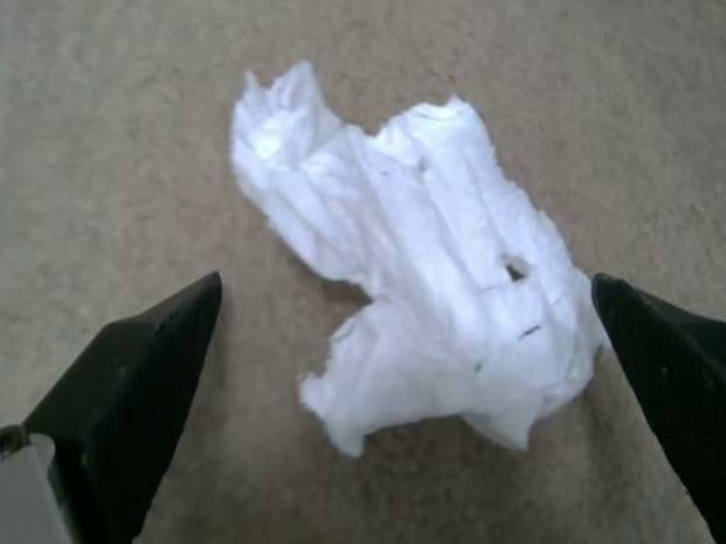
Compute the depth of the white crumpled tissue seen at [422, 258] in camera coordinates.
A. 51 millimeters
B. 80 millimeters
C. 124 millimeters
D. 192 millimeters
C. 124 millimeters

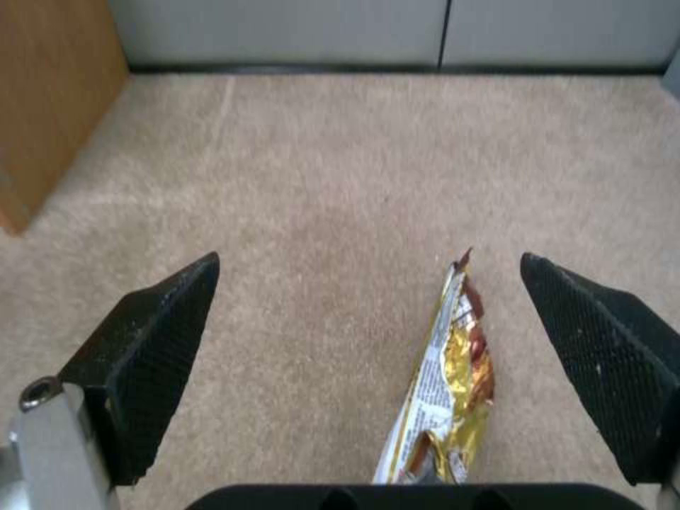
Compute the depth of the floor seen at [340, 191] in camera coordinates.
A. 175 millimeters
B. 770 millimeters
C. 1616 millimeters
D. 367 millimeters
D. 367 millimeters

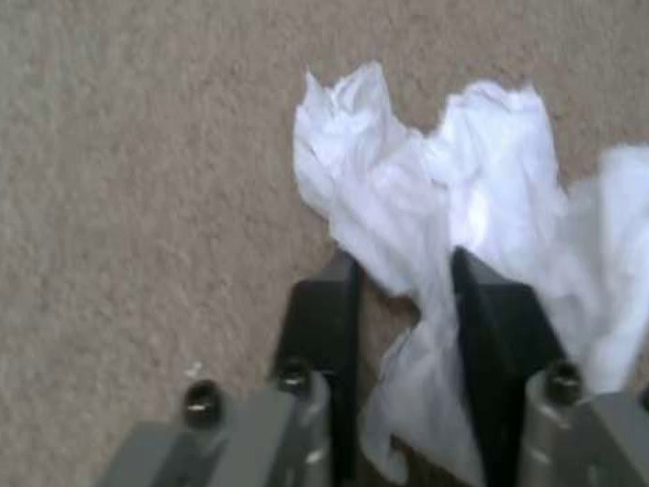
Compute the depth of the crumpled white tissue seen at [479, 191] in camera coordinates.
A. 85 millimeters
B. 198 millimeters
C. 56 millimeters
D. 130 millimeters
D. 130 millimeters

